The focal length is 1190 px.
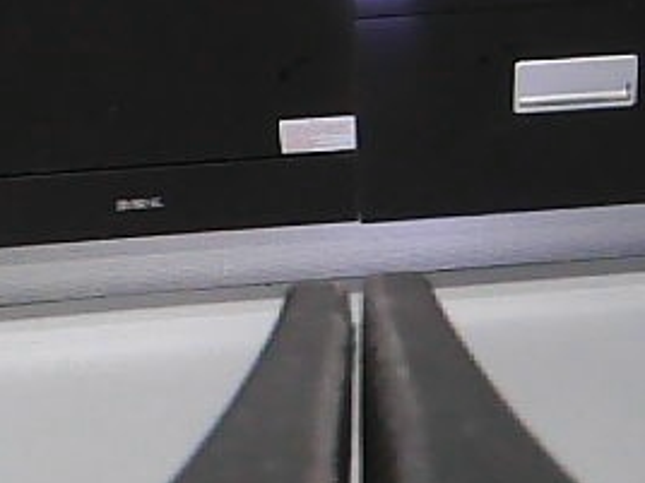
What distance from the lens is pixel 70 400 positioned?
1516 mm

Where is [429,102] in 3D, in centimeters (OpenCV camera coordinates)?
(14.0, -18.1, 154.3)

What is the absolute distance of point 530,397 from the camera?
4.845 ft

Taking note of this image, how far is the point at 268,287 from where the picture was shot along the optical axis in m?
1.689

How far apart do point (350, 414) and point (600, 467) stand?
1.330 metres

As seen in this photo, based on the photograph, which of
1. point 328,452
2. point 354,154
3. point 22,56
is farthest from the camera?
point 354,154

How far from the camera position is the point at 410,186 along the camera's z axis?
1615mm

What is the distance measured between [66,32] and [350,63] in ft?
1.168

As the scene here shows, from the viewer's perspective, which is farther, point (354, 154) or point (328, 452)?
point (354, 154)

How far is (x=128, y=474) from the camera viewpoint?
55.30 inches

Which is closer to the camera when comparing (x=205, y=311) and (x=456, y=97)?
(x=456, y=97)

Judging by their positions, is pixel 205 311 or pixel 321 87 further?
pixel 205 311

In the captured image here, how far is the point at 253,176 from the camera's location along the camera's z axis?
5.201ft

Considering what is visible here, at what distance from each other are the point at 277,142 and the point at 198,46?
0.174 m

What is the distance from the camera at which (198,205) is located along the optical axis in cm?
160.3

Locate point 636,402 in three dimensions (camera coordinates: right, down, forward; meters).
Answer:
(0.375, 0.190, 1.458)

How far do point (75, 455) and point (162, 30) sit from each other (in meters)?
0.510

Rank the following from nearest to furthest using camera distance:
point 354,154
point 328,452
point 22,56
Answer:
point 328,452 → point 22,56 → point 354,154

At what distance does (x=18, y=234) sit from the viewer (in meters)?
1.605

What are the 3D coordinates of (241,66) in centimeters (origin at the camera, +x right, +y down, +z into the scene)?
(-10.3, -22.1, 149.1)

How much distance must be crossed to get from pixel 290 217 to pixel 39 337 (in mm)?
365

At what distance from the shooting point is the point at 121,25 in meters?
1.444

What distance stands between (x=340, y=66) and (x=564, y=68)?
294mm
